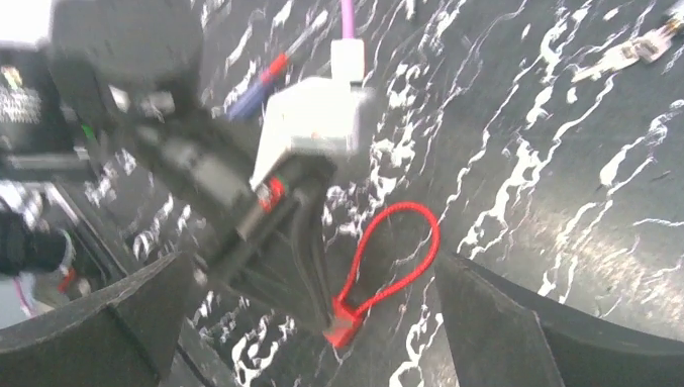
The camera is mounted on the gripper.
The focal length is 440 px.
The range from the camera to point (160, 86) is 20.9 centimetres.
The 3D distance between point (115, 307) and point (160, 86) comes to 14.4 centimetres.
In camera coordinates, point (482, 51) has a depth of 38.7 centimetres.
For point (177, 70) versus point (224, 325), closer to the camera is point (177, 70).
